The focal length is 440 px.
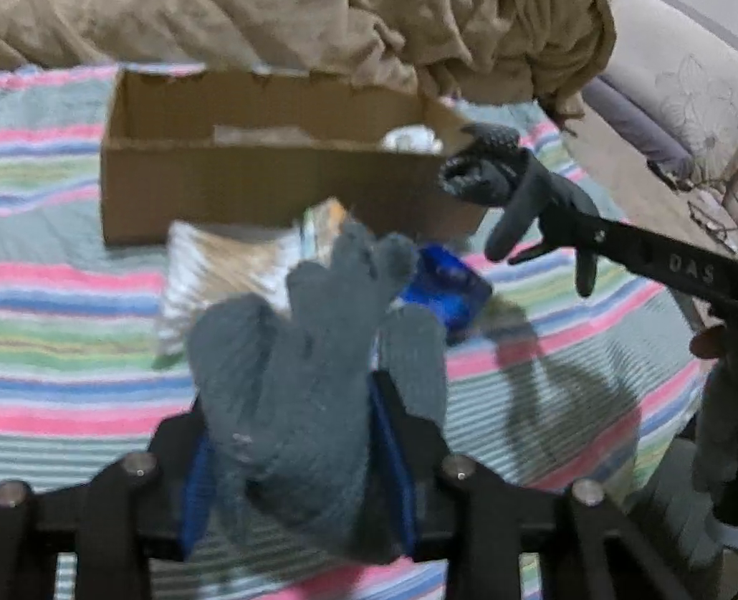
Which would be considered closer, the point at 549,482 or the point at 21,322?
the point at 21,322

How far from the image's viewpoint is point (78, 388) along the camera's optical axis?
0.16 meters

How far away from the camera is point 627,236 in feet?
0.55

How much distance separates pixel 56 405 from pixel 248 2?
1.386 feet

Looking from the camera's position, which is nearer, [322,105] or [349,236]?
[349,236]

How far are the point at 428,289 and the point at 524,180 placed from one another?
9.1 centimetres

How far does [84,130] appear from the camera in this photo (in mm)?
284

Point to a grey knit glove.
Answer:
[305,354]

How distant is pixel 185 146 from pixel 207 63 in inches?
11.16

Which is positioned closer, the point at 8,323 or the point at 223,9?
the point at 8,323

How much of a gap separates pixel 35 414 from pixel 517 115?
1.992ft

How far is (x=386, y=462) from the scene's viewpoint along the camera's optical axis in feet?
0.30

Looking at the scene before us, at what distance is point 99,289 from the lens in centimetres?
19.4

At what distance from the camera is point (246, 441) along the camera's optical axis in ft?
0.29

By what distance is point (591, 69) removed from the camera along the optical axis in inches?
24.11

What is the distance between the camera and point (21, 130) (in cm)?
25.7

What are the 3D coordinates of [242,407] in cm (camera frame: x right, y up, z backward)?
(-2.8, -2.5, -9.4)

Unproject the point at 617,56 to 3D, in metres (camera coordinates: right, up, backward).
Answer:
(0.881, 0.780, -1.145)
